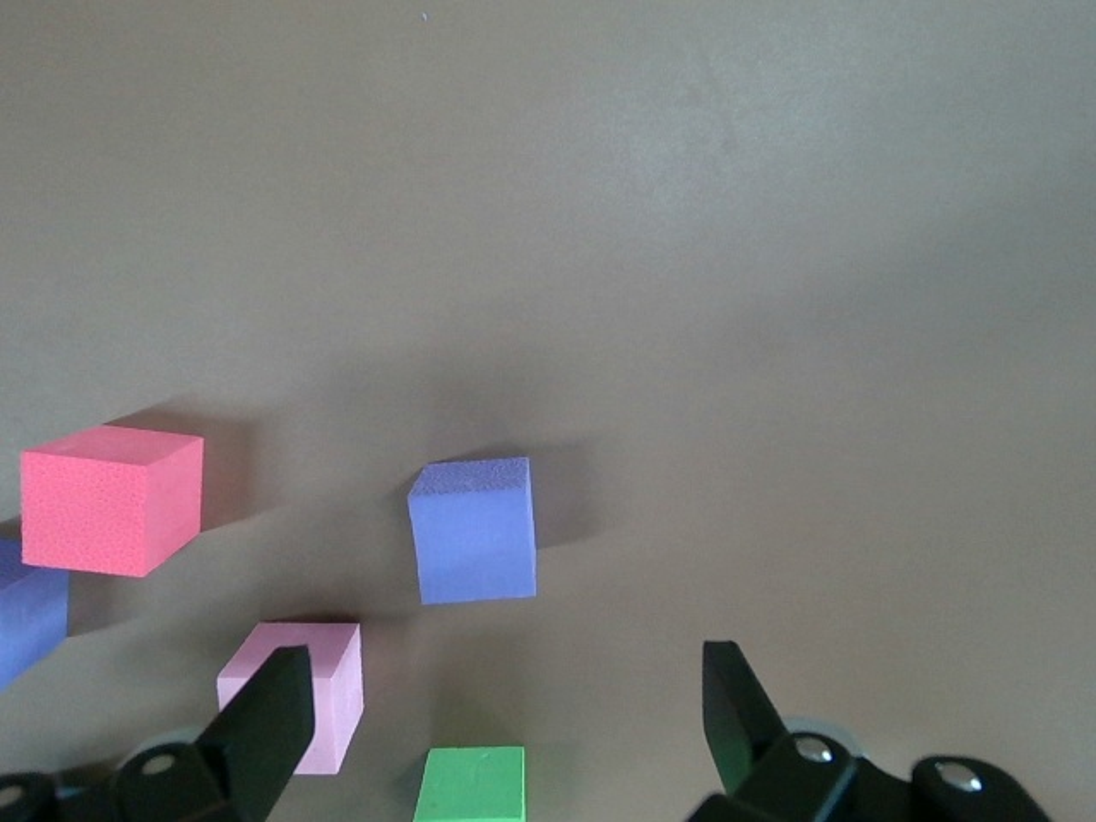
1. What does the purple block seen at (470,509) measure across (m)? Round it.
0.06 meters
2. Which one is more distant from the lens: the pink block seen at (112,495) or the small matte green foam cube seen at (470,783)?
The small matte green foam cube
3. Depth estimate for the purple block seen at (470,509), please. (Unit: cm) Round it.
33 centimeters
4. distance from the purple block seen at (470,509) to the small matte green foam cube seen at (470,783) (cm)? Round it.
19 centimeters
